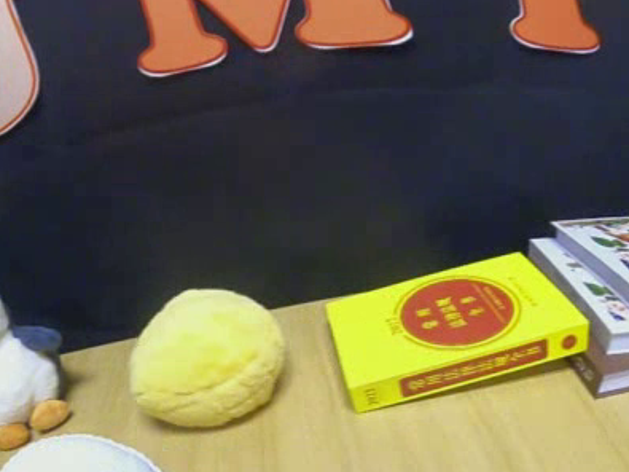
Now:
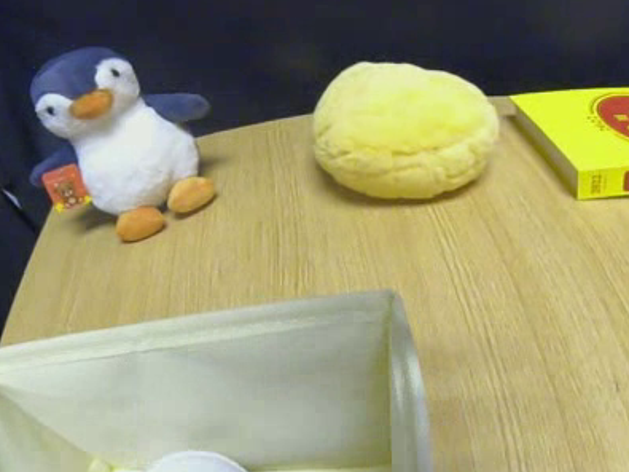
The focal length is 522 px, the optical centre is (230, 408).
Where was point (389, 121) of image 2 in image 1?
[170, 365]
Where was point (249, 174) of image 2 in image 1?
[101, 394]
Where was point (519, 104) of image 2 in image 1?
[330, 312]
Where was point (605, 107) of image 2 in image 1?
[412, 302]
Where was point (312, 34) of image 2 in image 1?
[174, 257]
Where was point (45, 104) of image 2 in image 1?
out of view
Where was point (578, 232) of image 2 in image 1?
[343, 446]
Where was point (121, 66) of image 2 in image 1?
out of view
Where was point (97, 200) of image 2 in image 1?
out of view
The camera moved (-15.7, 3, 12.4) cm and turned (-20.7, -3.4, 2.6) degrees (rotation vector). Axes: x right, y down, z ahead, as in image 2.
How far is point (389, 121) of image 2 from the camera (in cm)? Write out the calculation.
Same point in image 1: (170, 365)
Lens distortion: too large to triangulate
Depth ≈ 33.0 cm
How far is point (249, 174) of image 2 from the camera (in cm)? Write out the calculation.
Same point in image 1: (101, 394)
Lens distortion: too large to triangulate
Depth ≈ 48.5 cm
